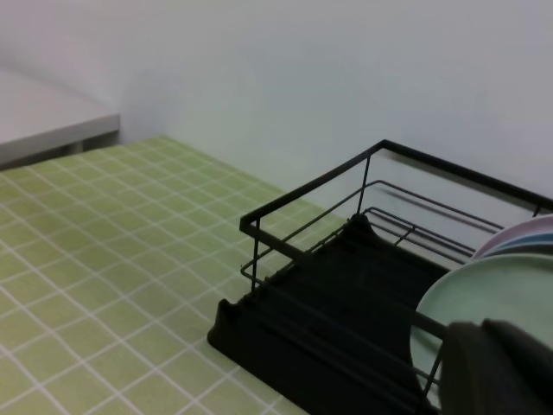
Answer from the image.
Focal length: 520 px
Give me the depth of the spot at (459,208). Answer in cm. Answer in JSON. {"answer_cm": 62.3}
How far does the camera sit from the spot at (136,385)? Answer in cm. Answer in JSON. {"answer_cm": 42.6}
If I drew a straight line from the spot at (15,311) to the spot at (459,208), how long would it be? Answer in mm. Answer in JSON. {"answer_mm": 485}
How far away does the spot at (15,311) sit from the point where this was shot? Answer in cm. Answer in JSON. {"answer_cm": 48.2}
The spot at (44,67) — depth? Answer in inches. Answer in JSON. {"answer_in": 41.2}
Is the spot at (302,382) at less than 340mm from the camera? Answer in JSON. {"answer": false}
